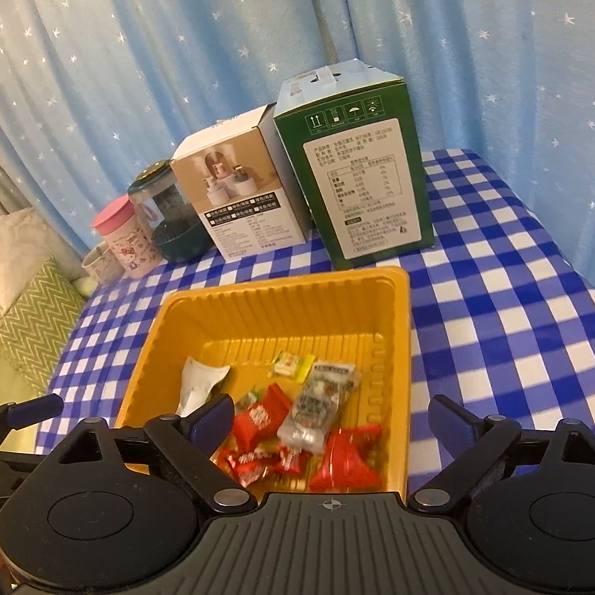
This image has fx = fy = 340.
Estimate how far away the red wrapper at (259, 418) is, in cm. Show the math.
Real size: about 3.3 cm
Edges: (249, 407), (274, 435)
Apparent size = sqrt((274 - 249)^2 + (435 - 407)^2) = 38 px
Distance from the camera = focal length * real size / apparent size = 340 * 3.3 / 38 = 29.5 cm
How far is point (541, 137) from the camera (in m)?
0.505
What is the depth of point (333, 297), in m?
0.318
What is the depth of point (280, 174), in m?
0.402
